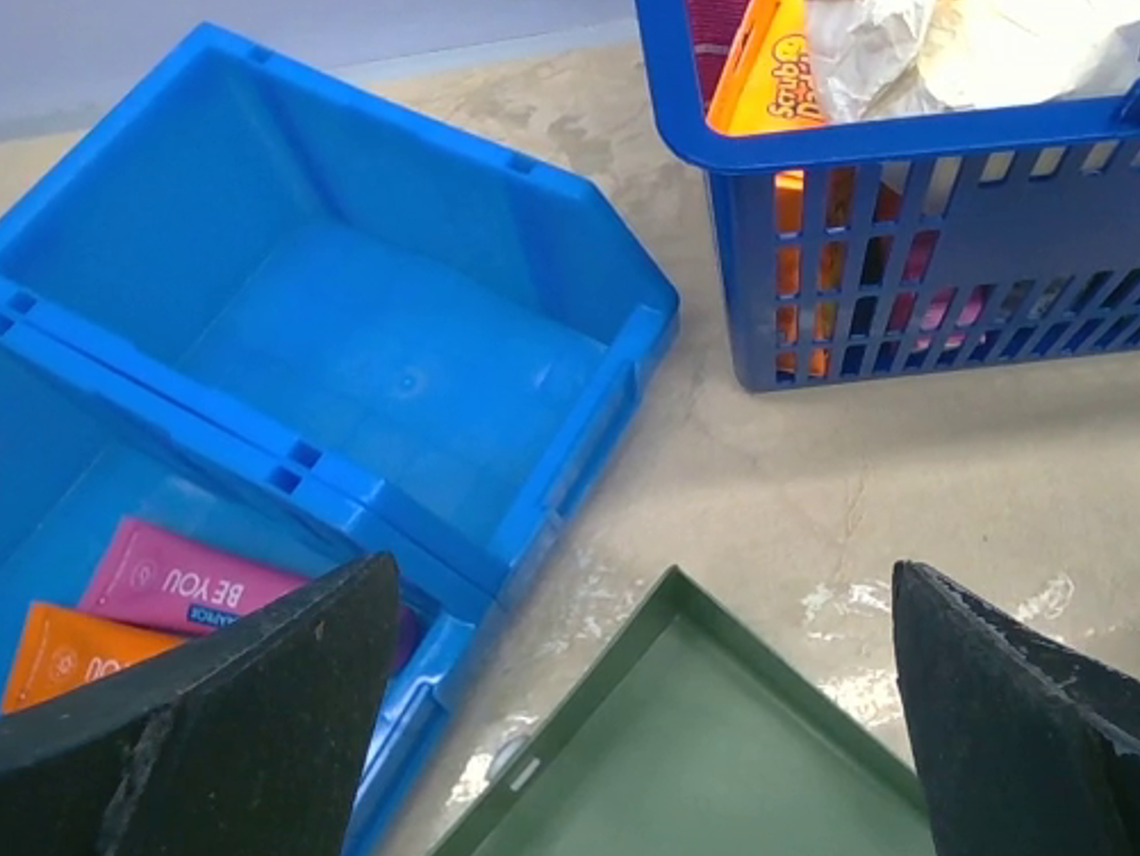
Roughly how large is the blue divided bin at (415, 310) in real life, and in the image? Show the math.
Real span ≈ 25.2 cm
Edges: (93, 130), (618, 436)
Apparent span = √((618 − 93)² + (436 − 130)²) = 608 px
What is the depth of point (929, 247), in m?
0.314
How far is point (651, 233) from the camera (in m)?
0.473
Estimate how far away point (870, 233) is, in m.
0.297
